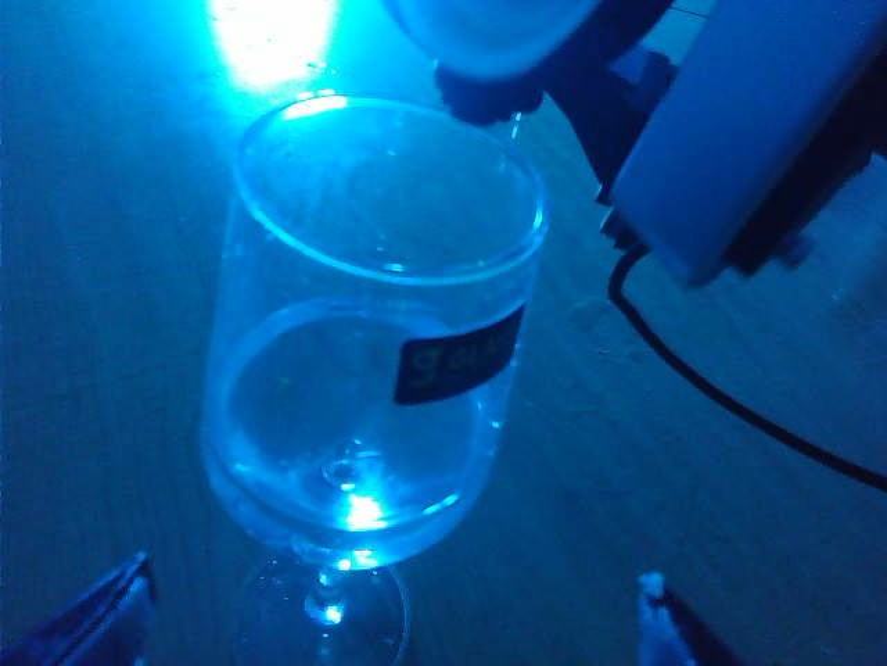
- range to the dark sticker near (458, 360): 109 mm
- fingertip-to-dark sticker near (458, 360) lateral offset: Right by 9 mm
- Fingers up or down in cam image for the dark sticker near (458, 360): Up
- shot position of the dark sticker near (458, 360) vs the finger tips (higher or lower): Higher
